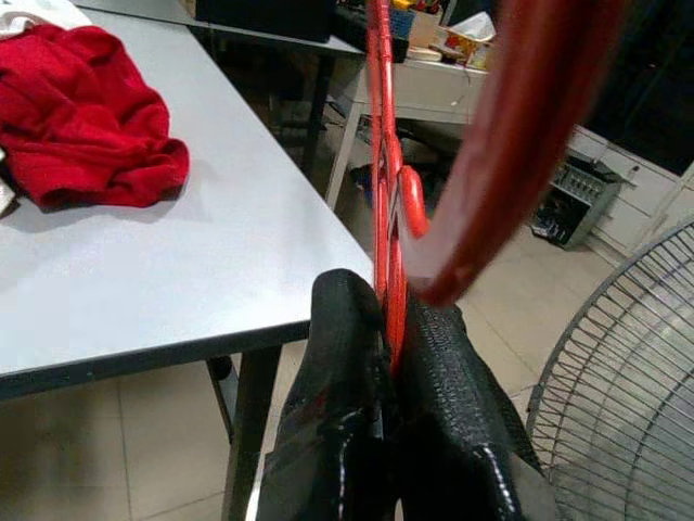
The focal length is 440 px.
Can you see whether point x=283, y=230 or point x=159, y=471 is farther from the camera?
Point x=159, y=471.

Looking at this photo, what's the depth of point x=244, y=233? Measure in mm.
317 mm.

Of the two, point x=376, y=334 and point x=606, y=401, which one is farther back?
Point x=606, y=401.

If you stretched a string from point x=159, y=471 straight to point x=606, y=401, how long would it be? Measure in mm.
852 mm.

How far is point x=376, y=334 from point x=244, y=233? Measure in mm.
263 mm.

